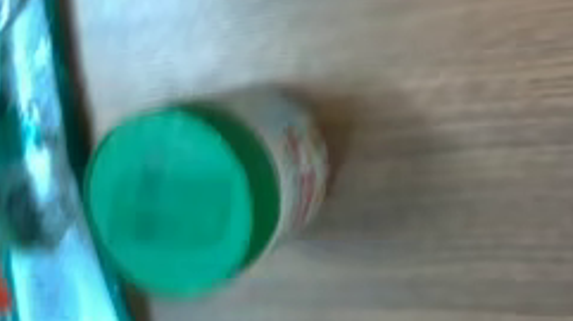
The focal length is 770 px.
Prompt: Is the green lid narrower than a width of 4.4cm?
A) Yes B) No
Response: B)

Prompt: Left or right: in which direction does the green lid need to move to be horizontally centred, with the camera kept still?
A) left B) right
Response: B)

